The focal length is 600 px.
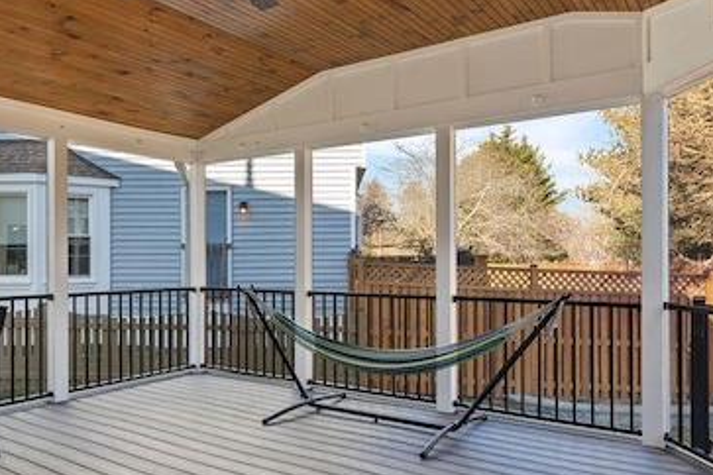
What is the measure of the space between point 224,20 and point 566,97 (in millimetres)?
2381

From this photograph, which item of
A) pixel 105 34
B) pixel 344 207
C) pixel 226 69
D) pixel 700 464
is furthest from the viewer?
pixel 344 207

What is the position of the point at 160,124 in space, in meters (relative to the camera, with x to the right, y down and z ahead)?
(-1.89, -1.07, 5.71)

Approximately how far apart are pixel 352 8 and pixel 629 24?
178cm

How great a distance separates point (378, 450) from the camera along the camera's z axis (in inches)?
144

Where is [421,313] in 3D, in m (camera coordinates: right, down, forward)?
(0.66, 0.80, 6.19)

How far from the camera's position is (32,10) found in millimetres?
3742

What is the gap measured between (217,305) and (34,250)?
2.84 m

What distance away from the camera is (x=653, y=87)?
152 inches

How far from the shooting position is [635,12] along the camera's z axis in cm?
400

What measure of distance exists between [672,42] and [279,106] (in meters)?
3.26

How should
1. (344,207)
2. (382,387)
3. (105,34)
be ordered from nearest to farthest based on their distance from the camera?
(105,34) → (382,387) → (344,207)

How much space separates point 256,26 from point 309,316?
8.52 feet

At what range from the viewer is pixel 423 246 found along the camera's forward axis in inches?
515

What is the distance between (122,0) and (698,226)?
747 cm

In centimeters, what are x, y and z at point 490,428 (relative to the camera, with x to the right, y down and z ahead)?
(93, 135, 416)

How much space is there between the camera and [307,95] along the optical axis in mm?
5528

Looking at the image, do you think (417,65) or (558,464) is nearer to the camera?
(558,464)

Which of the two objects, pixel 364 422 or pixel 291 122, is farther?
pixel 291 122

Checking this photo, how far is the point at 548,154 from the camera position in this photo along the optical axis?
1218cm

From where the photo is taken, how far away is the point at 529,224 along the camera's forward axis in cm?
1180

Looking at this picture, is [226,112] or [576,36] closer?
[576,36]

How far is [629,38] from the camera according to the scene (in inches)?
158
